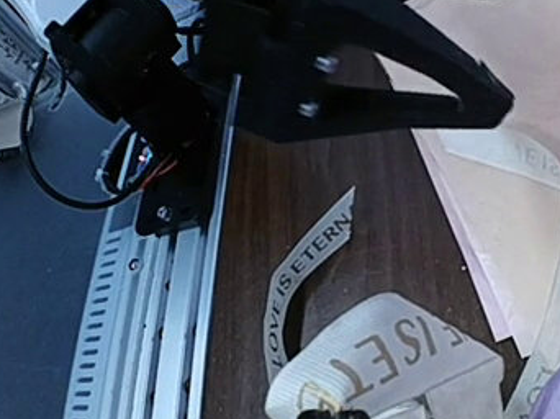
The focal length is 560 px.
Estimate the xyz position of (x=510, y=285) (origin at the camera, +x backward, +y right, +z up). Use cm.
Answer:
(-26.7, 11.6, -4.1)

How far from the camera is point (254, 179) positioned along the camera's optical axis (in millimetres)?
409

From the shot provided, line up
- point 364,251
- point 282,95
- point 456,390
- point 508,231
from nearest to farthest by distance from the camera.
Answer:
point 456,390
point 282,95
point 508,231
point 364,251

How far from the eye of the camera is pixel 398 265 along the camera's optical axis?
311mm

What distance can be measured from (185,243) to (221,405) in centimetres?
13.3

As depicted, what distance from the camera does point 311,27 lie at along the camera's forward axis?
0.456 feet

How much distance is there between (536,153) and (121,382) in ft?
1.000

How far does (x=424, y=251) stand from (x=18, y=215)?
0.451m

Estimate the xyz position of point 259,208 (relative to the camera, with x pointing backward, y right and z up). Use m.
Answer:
(-0.392, -0.014, 0.001)

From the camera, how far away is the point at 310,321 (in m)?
0.322

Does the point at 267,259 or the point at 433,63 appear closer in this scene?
the point at 433,63

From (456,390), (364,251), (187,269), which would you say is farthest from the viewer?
(187,269)

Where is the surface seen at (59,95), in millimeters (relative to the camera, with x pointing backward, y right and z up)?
(-661, -282, 138)

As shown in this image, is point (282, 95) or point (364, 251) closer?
point (282, 95)

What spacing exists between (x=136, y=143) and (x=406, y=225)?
0.962 feet

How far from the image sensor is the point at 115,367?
1.239 ft

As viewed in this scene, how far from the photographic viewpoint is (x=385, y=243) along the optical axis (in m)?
0.324

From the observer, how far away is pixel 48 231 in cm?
51.7

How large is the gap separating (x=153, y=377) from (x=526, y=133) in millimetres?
284

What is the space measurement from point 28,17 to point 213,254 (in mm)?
214

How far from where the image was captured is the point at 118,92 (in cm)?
37.3

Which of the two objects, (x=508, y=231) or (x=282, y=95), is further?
(x=508, y=231)

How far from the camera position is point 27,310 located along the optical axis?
0.470m
